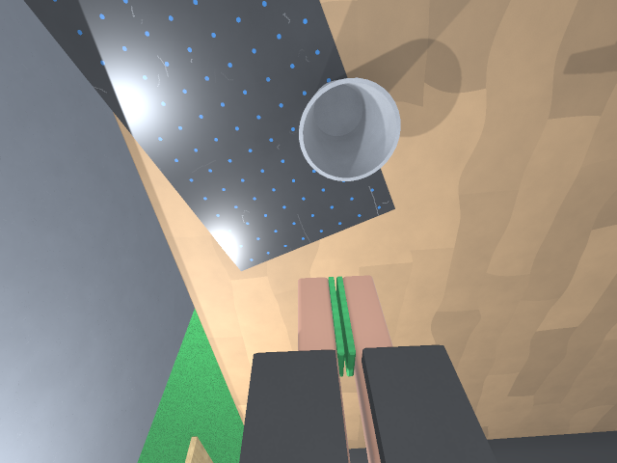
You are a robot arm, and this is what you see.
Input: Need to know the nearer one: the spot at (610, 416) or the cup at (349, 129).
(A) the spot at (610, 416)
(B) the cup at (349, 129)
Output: (B)
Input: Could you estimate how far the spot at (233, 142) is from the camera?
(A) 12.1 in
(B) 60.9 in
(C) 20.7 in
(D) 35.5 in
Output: (A)
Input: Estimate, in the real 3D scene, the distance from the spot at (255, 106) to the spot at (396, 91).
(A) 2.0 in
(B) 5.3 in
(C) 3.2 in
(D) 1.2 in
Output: (B)
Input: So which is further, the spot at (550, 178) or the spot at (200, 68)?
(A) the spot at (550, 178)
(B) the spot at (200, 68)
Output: (A)
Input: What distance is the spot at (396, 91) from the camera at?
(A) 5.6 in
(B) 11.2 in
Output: (B)
